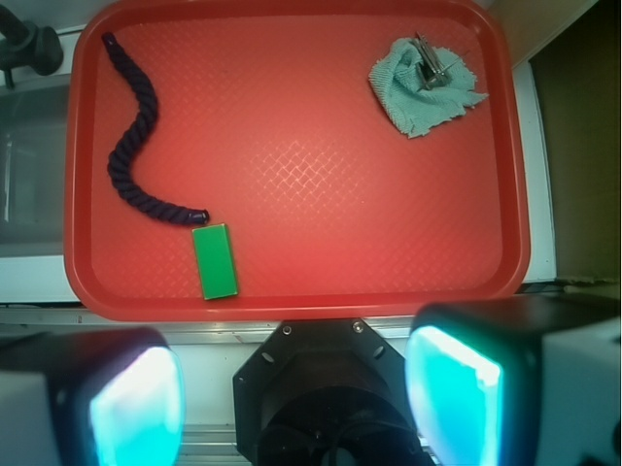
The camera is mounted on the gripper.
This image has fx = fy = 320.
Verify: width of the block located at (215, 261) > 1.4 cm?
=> Yes.
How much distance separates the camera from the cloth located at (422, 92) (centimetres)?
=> ~28.1 cm.
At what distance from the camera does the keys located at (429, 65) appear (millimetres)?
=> ~281 mm.
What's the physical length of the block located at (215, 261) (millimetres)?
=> ~61 mm.
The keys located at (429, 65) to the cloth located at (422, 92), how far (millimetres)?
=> ~27 mm.
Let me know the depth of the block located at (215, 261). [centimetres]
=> ~27.0 cm.
